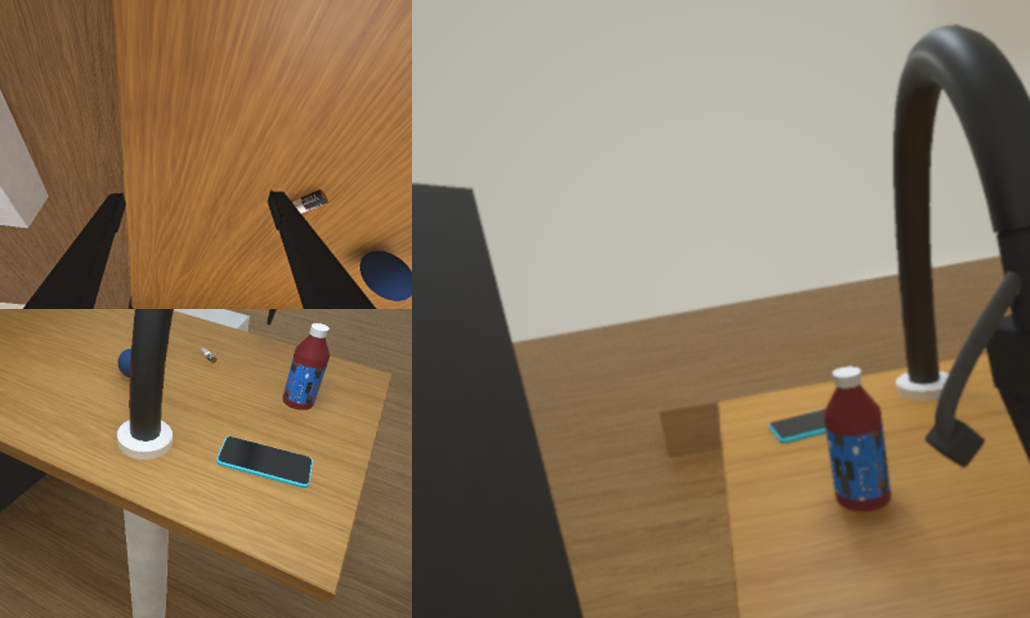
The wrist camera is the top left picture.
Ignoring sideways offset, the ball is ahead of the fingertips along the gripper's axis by 4.6 centimetres.
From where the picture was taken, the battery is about 22.7 centimetres away.
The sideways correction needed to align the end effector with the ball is 23.6 centimetres right.
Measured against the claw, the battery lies right.
